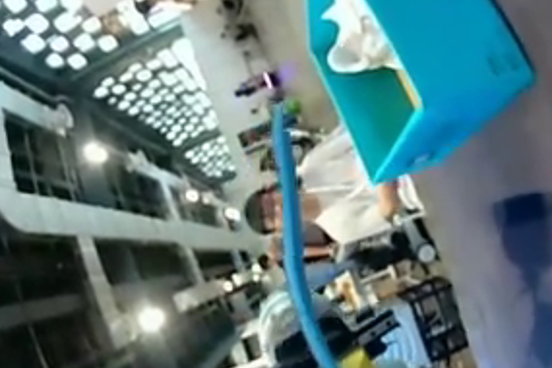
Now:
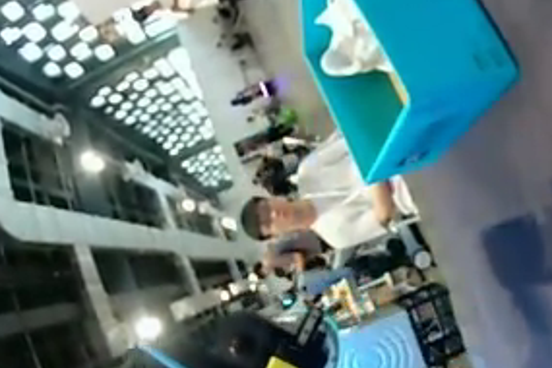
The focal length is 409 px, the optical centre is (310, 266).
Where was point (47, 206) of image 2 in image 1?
[50, 197]
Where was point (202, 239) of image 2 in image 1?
[205, 229]
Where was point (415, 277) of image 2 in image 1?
[419, 271]
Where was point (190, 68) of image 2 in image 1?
[194, 59]
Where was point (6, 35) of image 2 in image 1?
[9, 27]
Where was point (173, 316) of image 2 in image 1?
[176, 307]
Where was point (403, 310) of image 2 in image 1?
[407, 303]
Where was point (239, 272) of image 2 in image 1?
[242, 262]
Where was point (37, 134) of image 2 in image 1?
[40, 125]
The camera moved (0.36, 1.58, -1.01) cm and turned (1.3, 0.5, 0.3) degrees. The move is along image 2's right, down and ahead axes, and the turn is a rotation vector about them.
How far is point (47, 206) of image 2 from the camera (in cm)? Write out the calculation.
In image 1: (50, 197)
Lens distortion: too large to triangulate
Depth by eye ≈ 535.1 cm
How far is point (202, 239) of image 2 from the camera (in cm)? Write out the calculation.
In image 1: (205, 229)
Lens distortion: small
With the camera's turn undone = (205, 229) rotated by (-1.3, -0.5, -0.3) degrees = (201, 239)
Parallax in x = 201 - 202 = -1 px, too small to triangulate
Depth by eye ≈ 763.5 cm
